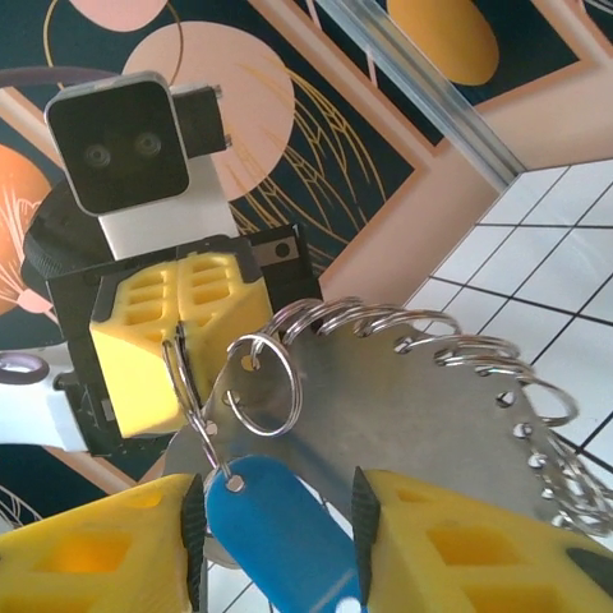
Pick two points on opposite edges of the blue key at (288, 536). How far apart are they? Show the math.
True size ≈ 2.3 cm
Edges: (246, 573), (324, 506)
Size in pixels = √((324 − 246)² + (573 − 506)²) = 103 px
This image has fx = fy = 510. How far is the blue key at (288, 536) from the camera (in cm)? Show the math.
Distance = focal length × true size / size in pixels = 510 × 2.3 / 103 = 11.4 cm
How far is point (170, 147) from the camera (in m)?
0.183
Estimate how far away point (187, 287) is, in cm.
15.4
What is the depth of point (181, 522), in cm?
7.5
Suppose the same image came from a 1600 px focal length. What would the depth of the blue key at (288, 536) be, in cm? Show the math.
Distance = focal length × true size / size in pixels = 1600 × 2.3 / 103 = 35.7 cm
